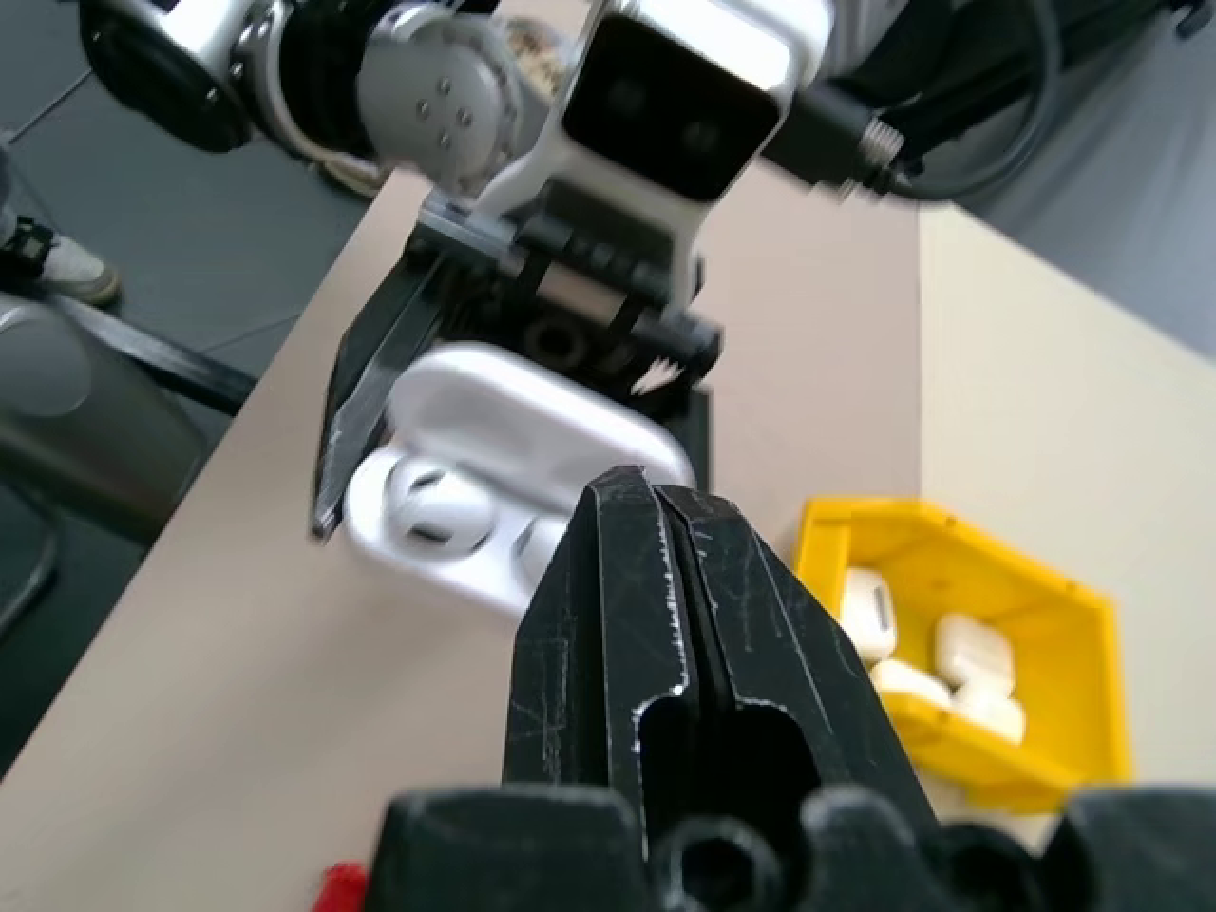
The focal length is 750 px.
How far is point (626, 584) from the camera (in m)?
0.067
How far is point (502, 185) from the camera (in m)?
0.178
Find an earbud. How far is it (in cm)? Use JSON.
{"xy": [437, 508], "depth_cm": 11.9}
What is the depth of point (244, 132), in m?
0.296
